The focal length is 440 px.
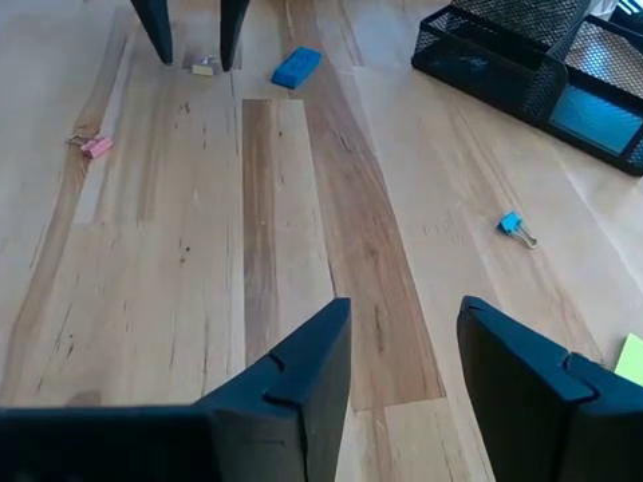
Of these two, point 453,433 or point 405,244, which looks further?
point 405,244

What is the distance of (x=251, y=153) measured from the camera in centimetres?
28.7

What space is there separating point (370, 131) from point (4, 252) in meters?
0.220

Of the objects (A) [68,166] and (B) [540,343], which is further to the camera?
(A) [68,166]

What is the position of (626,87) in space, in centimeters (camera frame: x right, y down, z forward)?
(26.4, -13.4, 35.1)

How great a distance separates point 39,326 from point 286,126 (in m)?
0.183

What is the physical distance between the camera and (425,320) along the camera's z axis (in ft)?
0.708

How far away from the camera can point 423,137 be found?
1.014 feet

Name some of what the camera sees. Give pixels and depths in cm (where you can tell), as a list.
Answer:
- small blue clip (511,224): 25.3 cm
- black mesh box (563,74)
- pink clip (95,147): 28.2 cm

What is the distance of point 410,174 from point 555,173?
0.107 meters

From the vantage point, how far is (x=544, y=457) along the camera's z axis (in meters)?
0.063

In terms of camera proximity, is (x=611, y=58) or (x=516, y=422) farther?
(x=611, y=58)

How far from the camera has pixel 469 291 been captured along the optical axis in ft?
0.748

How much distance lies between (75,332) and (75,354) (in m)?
0.011

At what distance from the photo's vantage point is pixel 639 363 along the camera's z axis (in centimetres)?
20.1

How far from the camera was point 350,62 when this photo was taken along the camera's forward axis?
365 mm

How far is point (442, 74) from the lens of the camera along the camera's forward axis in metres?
0.351

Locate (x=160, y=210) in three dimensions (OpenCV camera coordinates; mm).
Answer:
(-88, -17, 253)
